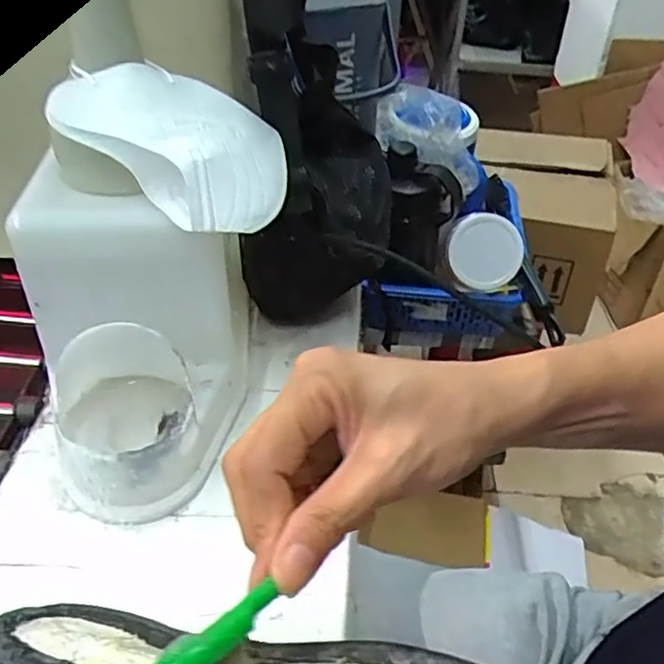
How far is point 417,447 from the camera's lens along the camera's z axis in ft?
0.781

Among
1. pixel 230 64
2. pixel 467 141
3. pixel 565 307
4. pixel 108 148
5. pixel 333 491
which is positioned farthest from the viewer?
pixel 565 307

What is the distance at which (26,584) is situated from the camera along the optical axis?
38.5cm

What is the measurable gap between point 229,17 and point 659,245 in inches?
59.39

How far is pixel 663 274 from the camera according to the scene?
4.846 ft

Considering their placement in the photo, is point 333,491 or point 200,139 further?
point 200,139

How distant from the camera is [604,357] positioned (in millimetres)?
295

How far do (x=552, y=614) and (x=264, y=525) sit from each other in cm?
29.6

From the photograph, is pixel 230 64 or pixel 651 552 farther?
pixel 651 552

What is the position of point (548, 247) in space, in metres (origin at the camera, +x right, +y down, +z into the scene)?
(0.380, -0.148, 1.162)

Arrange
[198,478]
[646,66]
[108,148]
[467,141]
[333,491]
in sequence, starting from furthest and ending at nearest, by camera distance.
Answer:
[646,66], [467,141], [198,478], [108,148], [333,491]

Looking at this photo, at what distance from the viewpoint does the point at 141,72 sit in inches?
16.02

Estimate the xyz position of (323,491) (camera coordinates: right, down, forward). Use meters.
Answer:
(-0.003, 0.057, 0.236)

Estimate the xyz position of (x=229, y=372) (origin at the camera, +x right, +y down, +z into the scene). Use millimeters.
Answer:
(-75, 29, 484)

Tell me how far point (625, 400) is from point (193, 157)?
0.874 ft

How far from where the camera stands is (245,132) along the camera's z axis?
1.462 feet

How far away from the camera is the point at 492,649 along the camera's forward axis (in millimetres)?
423

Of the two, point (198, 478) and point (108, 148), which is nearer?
point (108, 148)

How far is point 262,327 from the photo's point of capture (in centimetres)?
58.0

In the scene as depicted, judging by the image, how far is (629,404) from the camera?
0.298m

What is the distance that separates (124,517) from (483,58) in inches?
100.55

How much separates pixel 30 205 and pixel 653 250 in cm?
163.9
